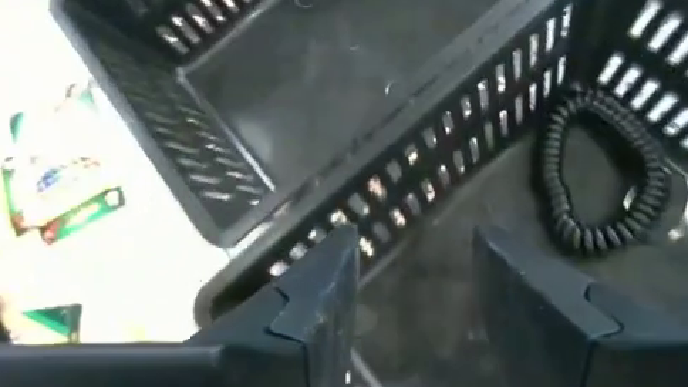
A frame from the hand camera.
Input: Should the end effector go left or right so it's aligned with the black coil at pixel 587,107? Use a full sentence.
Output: The black coil at pixel 587,107 lies to the gripper's right.
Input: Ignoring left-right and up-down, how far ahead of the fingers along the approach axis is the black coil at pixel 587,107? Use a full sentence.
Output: To be level with the black coil at pixel 587,107, the gripper must still advance 0.185 m.
